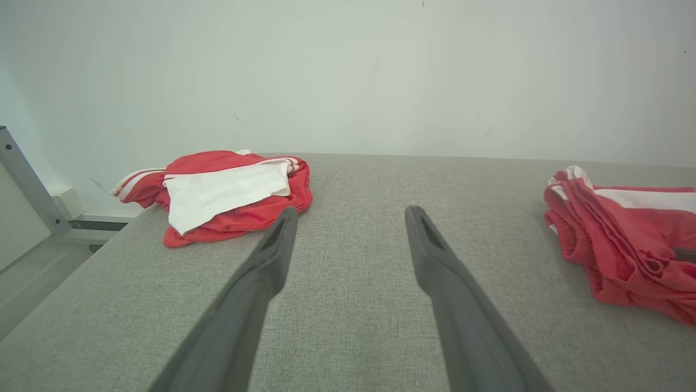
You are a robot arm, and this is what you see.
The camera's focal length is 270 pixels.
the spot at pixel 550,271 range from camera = 9.1 inches.
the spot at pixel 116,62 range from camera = 22.3 inches.
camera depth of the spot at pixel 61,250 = 28.0 inches.
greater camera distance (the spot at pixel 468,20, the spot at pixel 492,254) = The spot at pixel 468,20.
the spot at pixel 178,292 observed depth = 8.9 inches.
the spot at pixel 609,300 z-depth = 7.8 inches.
